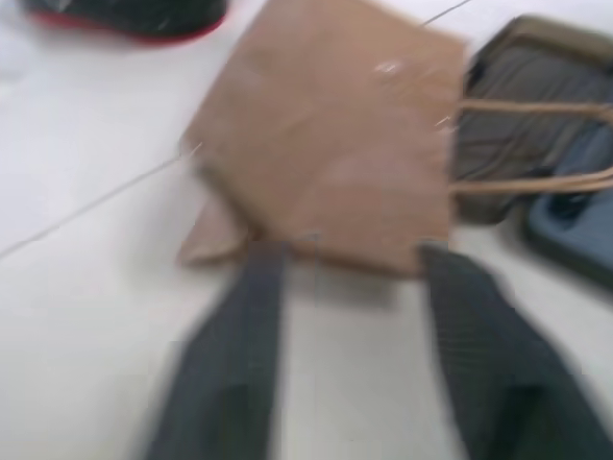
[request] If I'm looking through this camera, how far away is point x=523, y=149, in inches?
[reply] roughly 9.1 in
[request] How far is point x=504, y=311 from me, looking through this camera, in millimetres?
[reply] roughly 73 mm
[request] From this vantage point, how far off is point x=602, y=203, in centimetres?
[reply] roughly 19.7 cm
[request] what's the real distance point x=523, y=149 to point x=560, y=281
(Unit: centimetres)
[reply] roughly 8.1 cm
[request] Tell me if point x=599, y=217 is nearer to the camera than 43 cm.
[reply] yes
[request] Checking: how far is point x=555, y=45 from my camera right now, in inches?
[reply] roughly 11.5 in
